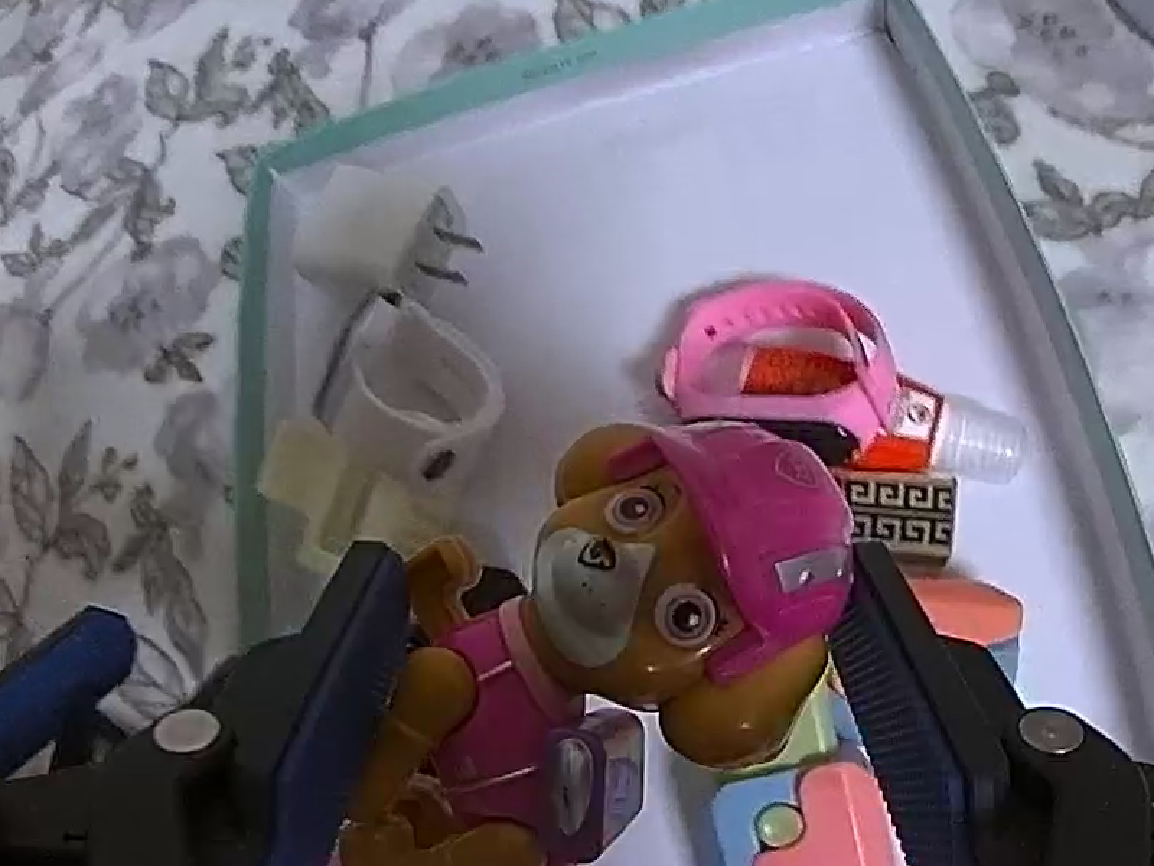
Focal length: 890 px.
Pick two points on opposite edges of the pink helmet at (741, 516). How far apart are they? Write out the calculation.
Real span ≈ 2.8 cm
Edge pixels: (697, 424), (801, 640)
Span in pixels = sqrt((801 - 697)^2 + (640 - 424)^2) = 240 px
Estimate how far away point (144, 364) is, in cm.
31.0
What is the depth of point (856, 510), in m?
0.207
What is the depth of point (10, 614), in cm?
27.7
